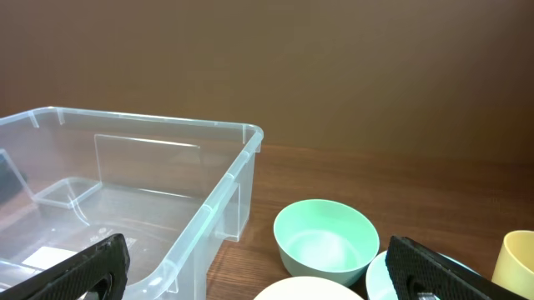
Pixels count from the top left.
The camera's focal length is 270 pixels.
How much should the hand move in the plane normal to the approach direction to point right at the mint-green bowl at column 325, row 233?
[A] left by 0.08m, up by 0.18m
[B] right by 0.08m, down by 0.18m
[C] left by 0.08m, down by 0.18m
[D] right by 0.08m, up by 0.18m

[B]

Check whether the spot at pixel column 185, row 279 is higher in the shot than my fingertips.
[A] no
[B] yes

[A]

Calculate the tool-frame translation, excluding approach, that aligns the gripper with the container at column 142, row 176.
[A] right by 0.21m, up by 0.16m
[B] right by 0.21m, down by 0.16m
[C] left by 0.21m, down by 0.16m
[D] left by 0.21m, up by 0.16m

[C]

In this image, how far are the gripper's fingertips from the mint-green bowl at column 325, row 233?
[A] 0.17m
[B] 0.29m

[B]

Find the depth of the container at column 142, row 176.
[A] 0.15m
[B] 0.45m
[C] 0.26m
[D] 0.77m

[B]

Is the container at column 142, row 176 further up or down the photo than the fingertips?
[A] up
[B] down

[A]

